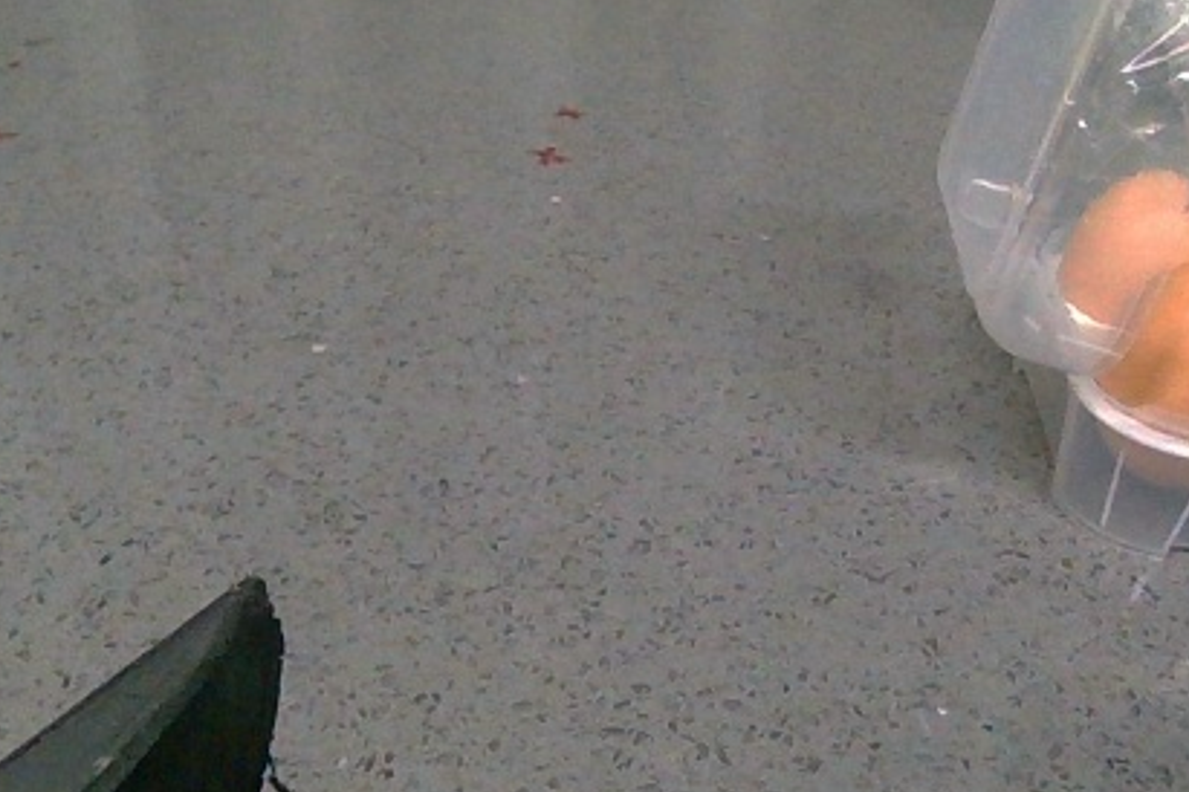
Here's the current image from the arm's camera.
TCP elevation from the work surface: 0.096 m
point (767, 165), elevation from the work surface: 0.000 m
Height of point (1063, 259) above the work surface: 0.066 m
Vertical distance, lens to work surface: 0.169 m
